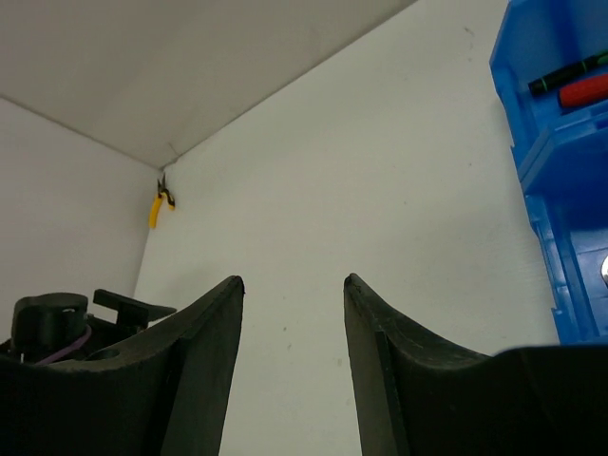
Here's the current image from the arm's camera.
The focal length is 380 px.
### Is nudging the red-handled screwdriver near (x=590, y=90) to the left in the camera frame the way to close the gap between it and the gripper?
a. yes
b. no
a. yes

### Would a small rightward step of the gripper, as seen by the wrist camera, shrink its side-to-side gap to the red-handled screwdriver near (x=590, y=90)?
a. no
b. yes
b. yes

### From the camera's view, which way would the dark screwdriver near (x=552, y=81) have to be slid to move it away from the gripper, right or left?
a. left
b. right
b. right

